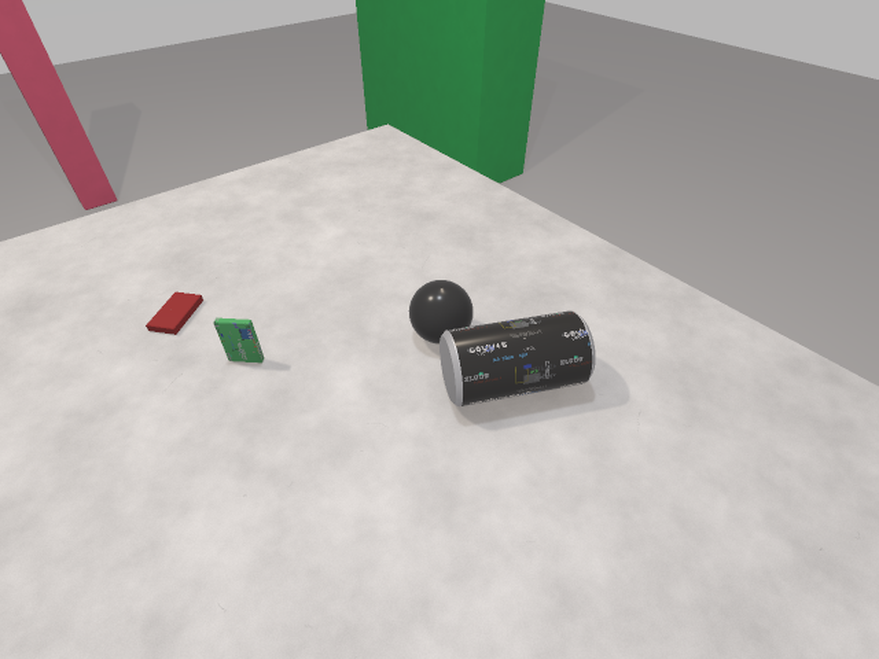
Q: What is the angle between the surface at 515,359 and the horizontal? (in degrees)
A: 43
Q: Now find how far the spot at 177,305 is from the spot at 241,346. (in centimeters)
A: 11.5
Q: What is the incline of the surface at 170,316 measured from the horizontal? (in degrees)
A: 1
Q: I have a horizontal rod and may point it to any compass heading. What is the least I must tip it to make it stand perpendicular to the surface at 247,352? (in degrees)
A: 0
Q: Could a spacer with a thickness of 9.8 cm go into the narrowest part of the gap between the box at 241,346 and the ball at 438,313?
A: yes
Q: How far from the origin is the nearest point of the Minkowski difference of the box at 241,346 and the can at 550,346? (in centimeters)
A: 16.8
